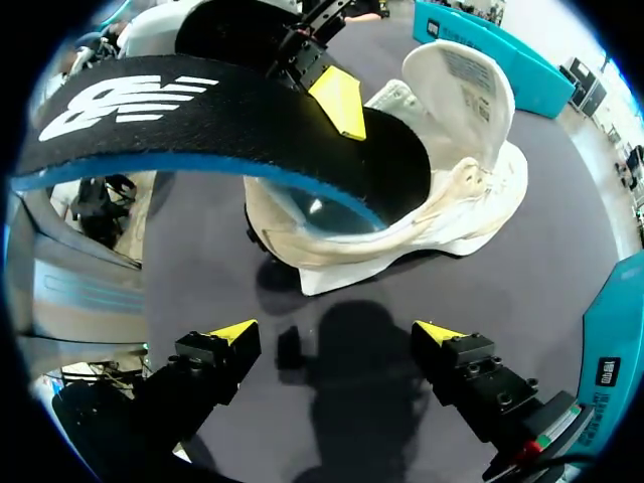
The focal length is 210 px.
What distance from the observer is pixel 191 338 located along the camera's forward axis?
64 millimetres

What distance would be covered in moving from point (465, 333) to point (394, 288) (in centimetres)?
8.7

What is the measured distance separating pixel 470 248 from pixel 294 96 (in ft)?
0.623

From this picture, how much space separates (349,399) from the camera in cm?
15.9

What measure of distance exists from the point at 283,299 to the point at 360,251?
0.104 m

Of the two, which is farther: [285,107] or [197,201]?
[197,201]

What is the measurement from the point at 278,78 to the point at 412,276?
7.67 inches

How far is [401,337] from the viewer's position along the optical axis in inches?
6.76

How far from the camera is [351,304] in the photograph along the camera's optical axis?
184mm

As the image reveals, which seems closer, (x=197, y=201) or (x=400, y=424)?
(x=400, y=424)

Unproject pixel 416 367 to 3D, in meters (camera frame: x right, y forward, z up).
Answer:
(0.073, 0.162, -0.110)

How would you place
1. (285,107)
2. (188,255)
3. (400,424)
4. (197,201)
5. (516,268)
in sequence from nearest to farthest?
(285,107) → (400,424) → (516,268) → (188,255) → (197,201)

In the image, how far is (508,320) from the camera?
0.527 feet

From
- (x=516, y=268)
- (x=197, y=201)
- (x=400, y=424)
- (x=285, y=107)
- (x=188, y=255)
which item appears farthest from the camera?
(x=197, y=201)

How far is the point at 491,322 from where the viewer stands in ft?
0.536

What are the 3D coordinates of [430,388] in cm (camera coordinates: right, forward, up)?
(8.9, 15.4, -13.4)

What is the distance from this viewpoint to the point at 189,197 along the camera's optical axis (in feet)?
0.780

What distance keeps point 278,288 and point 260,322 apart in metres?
0.039

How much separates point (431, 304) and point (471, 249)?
6.7 cm

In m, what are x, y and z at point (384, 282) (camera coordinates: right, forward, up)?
(0.044, 0.187, -0.031)

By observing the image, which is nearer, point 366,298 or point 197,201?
point 366,298

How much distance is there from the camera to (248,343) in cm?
9.0

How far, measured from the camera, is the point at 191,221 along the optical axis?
0.226 m
